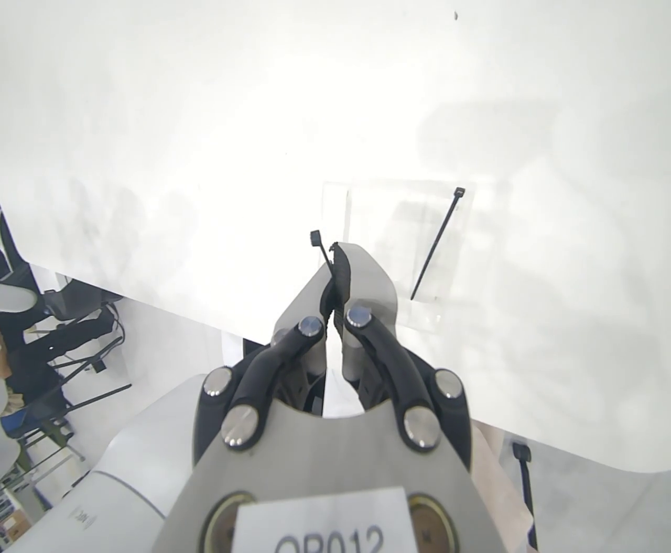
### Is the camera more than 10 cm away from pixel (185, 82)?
yes

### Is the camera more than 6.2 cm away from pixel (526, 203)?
yes

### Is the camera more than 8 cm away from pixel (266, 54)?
yes

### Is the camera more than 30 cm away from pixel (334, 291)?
no

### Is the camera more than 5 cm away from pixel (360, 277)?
yes

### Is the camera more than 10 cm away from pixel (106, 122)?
yes

